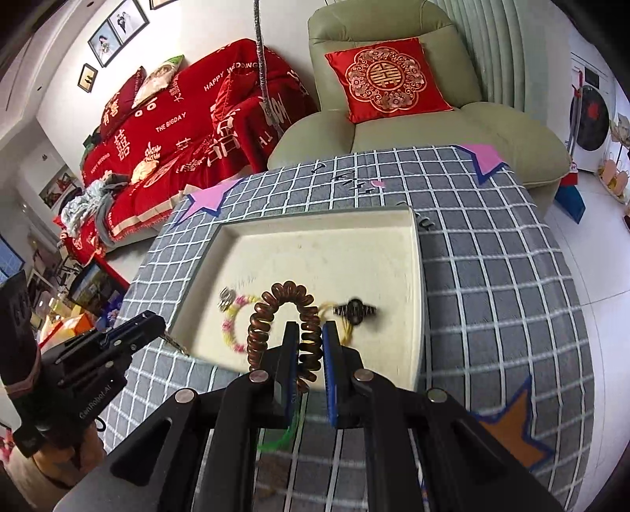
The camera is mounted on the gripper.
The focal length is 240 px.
I want to know how far point x=268, y=67 is from the camera.
102.4 cm

How far is point x=278, y=115 beyond point x=357, y=73 as seen from the camera?
22.2 cm

Is point x=485, y=349 or is point x=364, y=189 the farther one from the camera?
Point x=364, y=189

What distance is there between point x=364, y=189 and point x=357, y=73?
71.3 cm

Which lies at a shorter distance from the camera: point x=235, y=269 or point x=184, y=105?
Point x=235, y=269

I'd like to know the distance between point x=485, y=349 and point x=235, y=269.
33.0 cm

